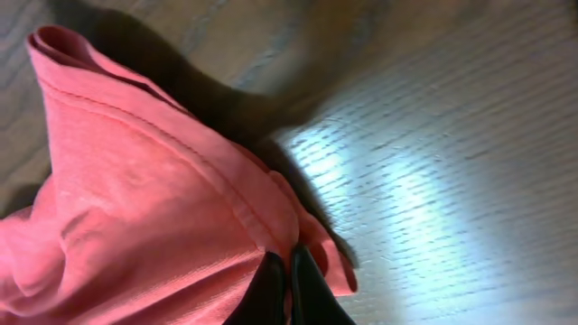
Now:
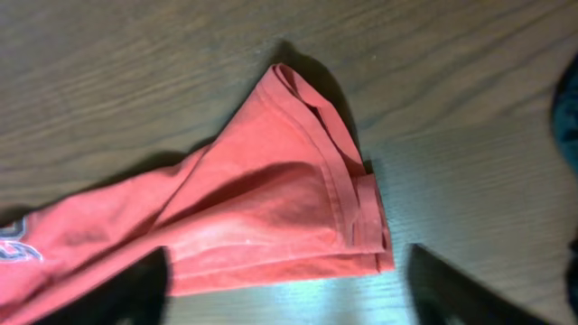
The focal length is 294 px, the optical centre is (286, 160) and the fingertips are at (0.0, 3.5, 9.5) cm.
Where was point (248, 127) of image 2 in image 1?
[67, 138]
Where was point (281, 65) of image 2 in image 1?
[44, 29]
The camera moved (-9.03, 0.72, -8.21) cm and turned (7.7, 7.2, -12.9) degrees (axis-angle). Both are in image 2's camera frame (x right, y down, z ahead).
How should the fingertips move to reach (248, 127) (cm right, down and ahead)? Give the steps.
In image 1: (67, 138)
Lens distortion: small
Without the rotation = (67, 138) rotated by (-7.7, -7.2, 12.9) degrees = (14, 120)
Shift in x = 14 - 248 = -234 px
Pixels from centre = 14 - 286 = -272 px
Depth = (focal length × move right - pixels from centre × move ahead) / shift = (294 × (-9.03) - (-272) × (-8.21)) / (-234) = (-2654.82 - 2233.12) / (-234) = -4887.94 / (-234) = 20.9 cm
Right of the camera = (x - centre x) × depth / focal length = (248 - 286) × 20.9 / 294 = -2.7 cm
Down from the camera = (y - centre y) × depth / focal length = (127 - 160) × 20.9 / 294 = -2.3 cm
Offset = (right, down, depth) - fingertips = (-2.7, -2.3, 20.9) - (0.0, 3.5, 9.5) = (-2.7, -5.8, 11.4) cm
Is that point where the fingertips would close? no
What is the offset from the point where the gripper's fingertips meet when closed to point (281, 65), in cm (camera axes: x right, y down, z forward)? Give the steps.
In image 1: (44, 29)
Lens distortion: small
Without the rotation = (44, 29) rotated by (-7.7, -7.2, 12.9) degrees = (29, 6)
Shift in x = 29 - 281 = -252 px
Pixels from centre = 29 - 286 = -257 px
Depth = (focal length × move right - pixels from centre × move ahead) / shift = (294 × (-9.03) - (-257) × (-8.21)) / (-252) = (-2654.82 - 2109.97) / (-252) = -4764.79 / (-252) = 18.9 cm
Right of the camera = (x - centre x) × depth / focal length = (281 - 286) × 18.9 / 294 = -0.3 cm
Down from the camera = (y - centre y) × depth / focal length = (65 - 160) × 18.9 / 294 = -6.1 cm
Offset = (right, down, depth) - fingertips = (-0.3, -6.1, 18.9) - (0.0, 3.5, 9.5) = (-0.3, -9.6, 9.4) cm
Is that point where the fingertips would close? no
